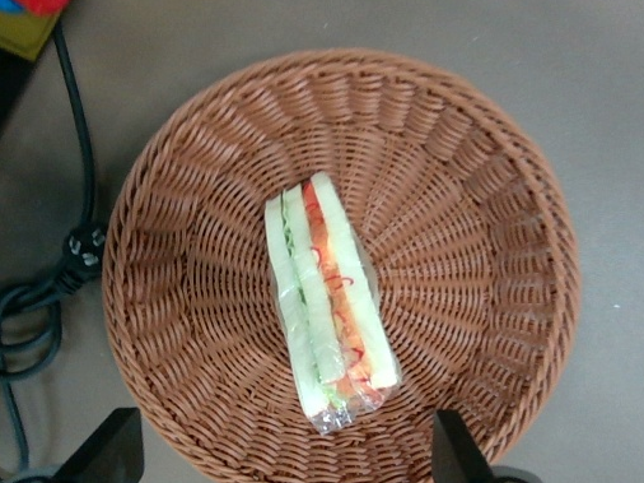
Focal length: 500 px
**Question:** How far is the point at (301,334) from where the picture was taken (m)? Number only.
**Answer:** 0.253

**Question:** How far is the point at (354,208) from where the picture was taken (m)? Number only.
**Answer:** 0.332

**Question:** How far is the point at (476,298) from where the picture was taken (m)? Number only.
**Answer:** 0.336

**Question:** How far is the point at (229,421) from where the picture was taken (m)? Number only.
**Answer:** 0.340

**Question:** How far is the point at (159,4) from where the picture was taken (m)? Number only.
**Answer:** 0.345

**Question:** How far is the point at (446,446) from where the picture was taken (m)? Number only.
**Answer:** 0.127

